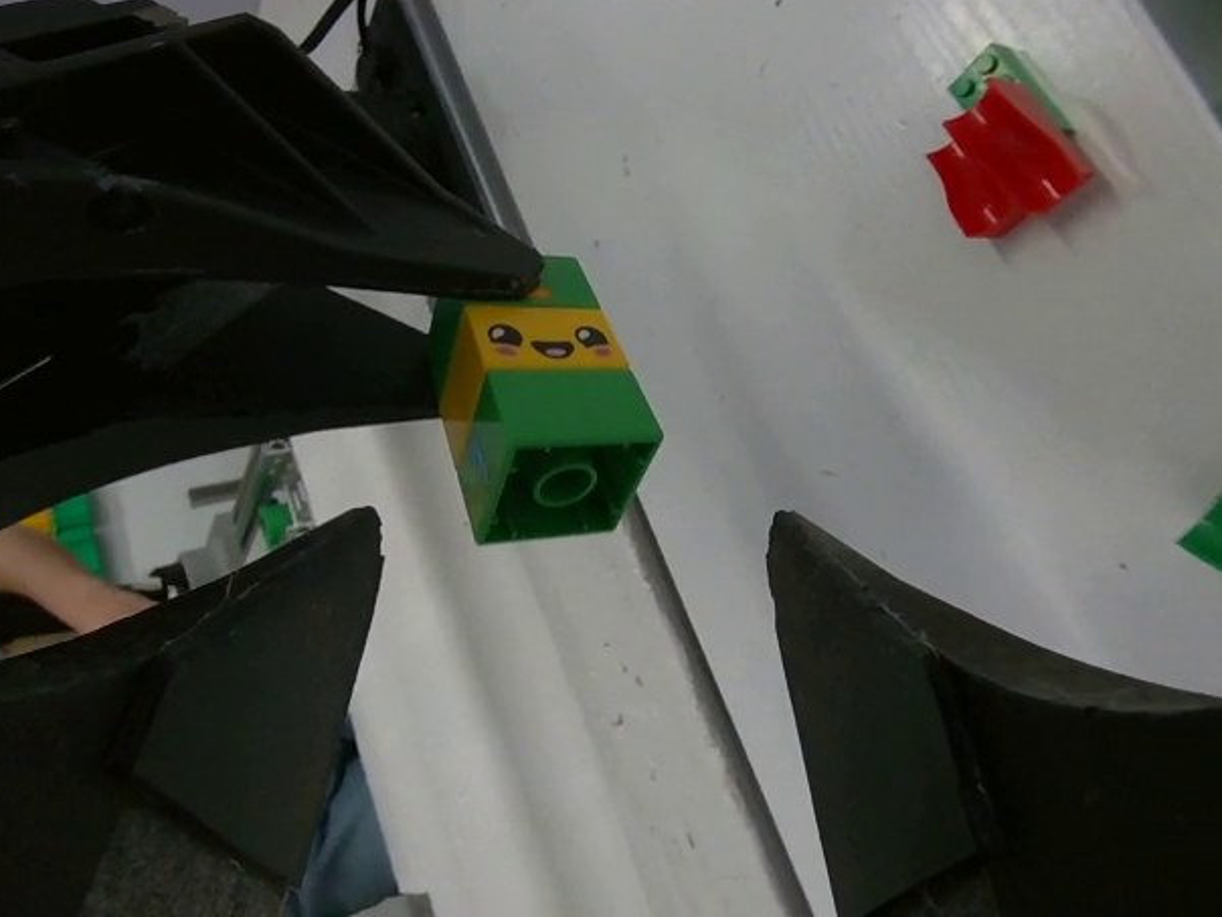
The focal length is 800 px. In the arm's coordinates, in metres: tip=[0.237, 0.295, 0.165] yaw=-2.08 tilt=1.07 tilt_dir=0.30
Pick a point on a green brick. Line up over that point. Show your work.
Green brick: pixel (565, 442)
Where the gripper would land: (994, 421)
Gap right in the picture: about 0.001 m
Gap up in the picture: about 0.017 m (as if seen from straight overhead; perspective puts the point's pixel below the landing spot)
Picture right, in the arm's axes = (cos(yaw), sin(yaw)) = (cos(-2.08), sin(-2.08)) = (-0.487, -0.873)
Picture up, in the arm's axes = (-sin(yaw), cos(yaw)) = (0.873, -0.487)
Move = gap right * picture right + gap up * picture up = 0.001 * (-0.487, -0.873) + 0.017 * (0.873, -0.487) = (0.014, -0.009) m
New position = tip + move = (0.237, 0.295) + (0.014, -0.009) = (0.251, 0.286) m
Distance to move = sqrt(0.014^2 + (-0.009)^2) = 0.017 m
Lined up before moving (within 0.02 m)? 0.017 < 0.02, so yes
